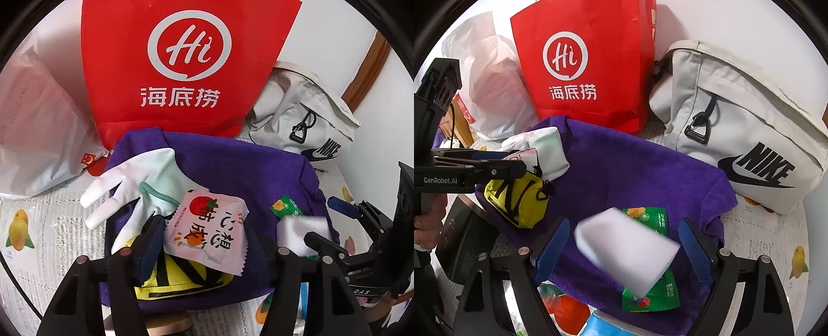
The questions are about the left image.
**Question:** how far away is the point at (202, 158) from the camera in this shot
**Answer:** 23.2 centimeters.

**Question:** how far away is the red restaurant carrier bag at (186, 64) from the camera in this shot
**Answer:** 13.4 centimeters.

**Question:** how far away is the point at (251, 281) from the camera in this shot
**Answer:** 15.6 centimeters.

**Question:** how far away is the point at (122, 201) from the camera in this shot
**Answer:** 13.5 centimeters.

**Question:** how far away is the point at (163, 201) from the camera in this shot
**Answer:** 16.1 centimeters.

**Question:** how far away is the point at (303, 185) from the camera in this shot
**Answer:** 26.4 centimeters.

